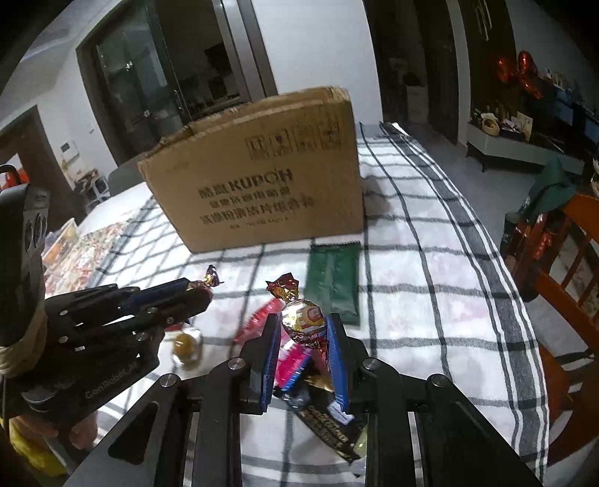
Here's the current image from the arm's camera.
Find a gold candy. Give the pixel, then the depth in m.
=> [303, 315], 0.11 meters
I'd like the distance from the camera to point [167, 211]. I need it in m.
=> Around 0.22 meters
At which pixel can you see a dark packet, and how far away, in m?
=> [330, 423], 0.12 meters
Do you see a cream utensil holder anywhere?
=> Nope
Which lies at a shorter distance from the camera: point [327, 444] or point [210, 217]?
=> Point [327, 444]
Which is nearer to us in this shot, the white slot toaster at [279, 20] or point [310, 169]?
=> No white slot toaster visible
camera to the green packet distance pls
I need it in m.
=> Around 0.19 meters
